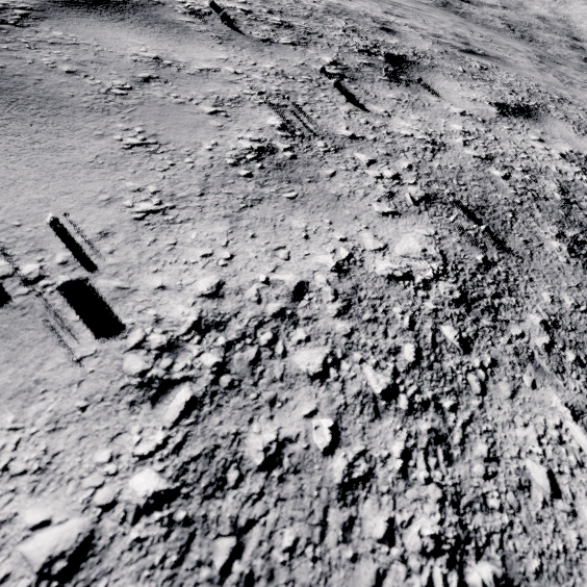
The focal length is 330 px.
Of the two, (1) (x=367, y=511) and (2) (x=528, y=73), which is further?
(2) (x=528, y=73)

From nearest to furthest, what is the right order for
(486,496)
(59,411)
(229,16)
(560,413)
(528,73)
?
(59,411)
(486,496)
(560,413)
(229,16)
(528,73)

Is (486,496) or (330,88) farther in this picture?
(330,88)

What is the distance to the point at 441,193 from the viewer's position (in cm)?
140

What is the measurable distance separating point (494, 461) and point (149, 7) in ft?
9.72

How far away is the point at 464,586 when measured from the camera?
1.64 feet

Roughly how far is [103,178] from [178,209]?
0.80 feet

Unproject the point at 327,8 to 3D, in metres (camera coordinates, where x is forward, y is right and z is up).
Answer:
(3.83, 0.37, 3.20)

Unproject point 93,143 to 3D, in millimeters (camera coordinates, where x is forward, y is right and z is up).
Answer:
(1053, -642, 481)

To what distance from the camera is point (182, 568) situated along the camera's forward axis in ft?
1.42

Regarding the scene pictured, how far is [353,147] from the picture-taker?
1503 millimetres

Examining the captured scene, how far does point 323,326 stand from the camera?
77cm

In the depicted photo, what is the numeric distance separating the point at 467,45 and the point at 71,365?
6357mm

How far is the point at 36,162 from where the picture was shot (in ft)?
3.03

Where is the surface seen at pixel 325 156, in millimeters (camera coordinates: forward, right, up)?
(1375, 127, 557)

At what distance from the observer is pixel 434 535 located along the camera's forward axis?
537 millimetres

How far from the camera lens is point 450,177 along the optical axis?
5.00ft

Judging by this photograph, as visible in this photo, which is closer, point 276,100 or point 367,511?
point 367,511

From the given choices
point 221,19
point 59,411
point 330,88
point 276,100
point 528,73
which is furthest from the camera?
point 528,73

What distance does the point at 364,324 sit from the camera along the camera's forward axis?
2.65ft

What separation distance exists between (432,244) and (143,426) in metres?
0.99

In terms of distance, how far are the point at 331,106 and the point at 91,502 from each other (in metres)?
1.92

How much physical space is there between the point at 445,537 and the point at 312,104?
1838mm
